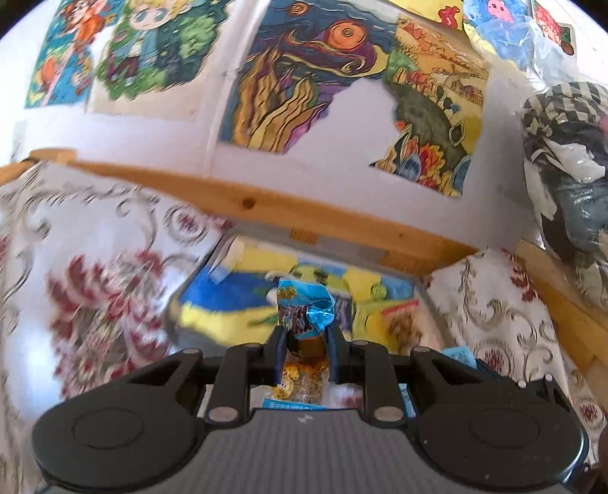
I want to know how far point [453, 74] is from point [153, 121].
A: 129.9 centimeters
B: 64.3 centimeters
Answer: B
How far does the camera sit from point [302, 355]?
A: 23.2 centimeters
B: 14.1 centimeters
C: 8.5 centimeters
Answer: B
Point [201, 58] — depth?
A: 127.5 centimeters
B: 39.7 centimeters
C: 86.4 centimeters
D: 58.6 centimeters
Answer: B
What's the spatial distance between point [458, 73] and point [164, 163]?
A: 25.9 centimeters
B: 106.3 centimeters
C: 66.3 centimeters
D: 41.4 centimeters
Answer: C
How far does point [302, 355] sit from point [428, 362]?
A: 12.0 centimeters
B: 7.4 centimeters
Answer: B
